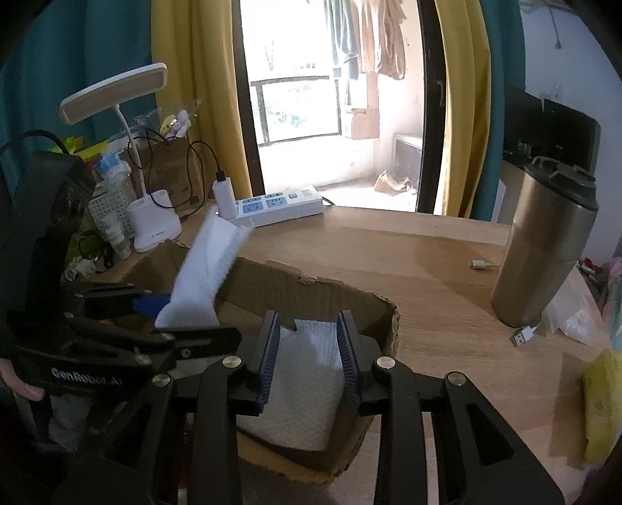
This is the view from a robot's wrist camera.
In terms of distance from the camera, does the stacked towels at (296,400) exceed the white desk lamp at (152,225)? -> no
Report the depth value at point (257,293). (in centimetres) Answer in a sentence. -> Point (257,293) appears at a camera distance of 22.0cm.
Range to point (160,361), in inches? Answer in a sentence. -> Point (160,361) is at a depth of 3.4in.
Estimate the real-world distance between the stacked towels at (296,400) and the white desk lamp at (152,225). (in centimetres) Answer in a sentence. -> The distance of the stacked towels at (296,400) from the white desk lamp at (152,225) is about 41.0cm.
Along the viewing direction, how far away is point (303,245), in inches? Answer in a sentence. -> Point (303,245) sits 13.5in from the camera.
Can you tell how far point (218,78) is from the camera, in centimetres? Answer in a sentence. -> The depth of point (218,78) is 39.9cm.
